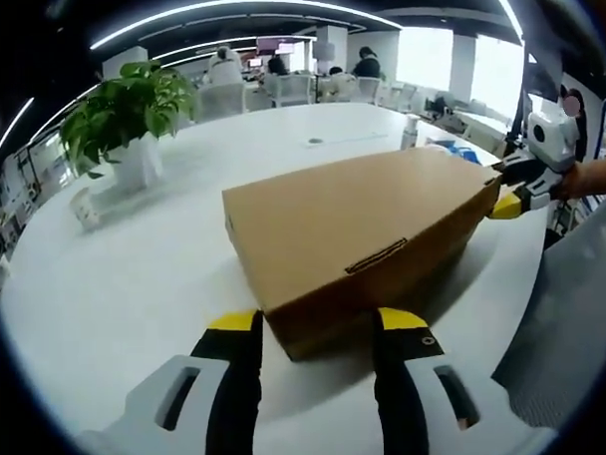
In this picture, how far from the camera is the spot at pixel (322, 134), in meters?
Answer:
0.598 meters
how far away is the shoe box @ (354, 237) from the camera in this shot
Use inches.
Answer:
4.9 inches
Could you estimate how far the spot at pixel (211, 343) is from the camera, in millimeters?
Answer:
76 millimeters
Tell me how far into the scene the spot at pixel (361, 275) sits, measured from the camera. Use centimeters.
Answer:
10.4 centimeters
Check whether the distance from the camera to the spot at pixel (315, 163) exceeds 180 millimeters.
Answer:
yes
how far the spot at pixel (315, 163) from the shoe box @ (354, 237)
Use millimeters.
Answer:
347 millimeters
